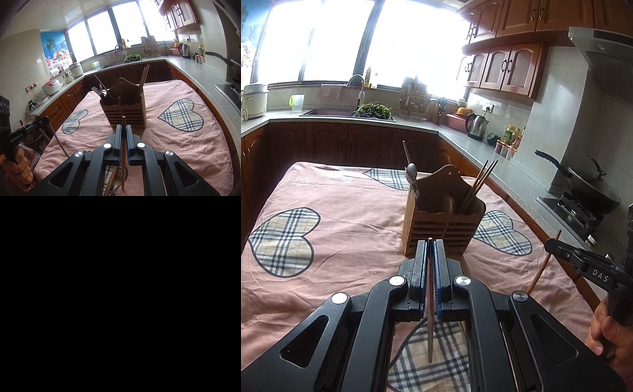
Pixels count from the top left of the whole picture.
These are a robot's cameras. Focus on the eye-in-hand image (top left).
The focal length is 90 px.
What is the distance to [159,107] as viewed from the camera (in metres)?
0.417

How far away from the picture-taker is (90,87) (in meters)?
1.693

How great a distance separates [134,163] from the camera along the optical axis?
6.7cm

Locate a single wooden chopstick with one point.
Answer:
[123, 145]

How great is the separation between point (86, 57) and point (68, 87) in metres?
1.310

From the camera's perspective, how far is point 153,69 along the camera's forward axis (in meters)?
1.293

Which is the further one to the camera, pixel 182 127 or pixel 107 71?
pixel 107 71

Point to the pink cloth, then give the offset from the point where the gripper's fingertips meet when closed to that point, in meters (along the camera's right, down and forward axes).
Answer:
[173, 145], offset (0.160, 0.094, 0.111)

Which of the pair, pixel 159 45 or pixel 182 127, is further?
pixel 159 45

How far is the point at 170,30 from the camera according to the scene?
3.572 feet

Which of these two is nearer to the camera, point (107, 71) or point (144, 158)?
point (144, 158)

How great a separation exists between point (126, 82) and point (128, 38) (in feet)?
6.382

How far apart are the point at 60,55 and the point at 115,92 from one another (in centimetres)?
229.4

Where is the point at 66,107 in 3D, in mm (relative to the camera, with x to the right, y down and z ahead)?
(-809, 61, 1163)

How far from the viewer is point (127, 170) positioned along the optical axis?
0.712 ft

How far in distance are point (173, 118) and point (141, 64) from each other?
1.161 m

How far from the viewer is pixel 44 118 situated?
0.487ft

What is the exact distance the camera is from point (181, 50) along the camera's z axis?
1058 millimetres

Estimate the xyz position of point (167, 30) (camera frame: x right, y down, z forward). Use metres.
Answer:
(0.860, -1.386, 1.178)
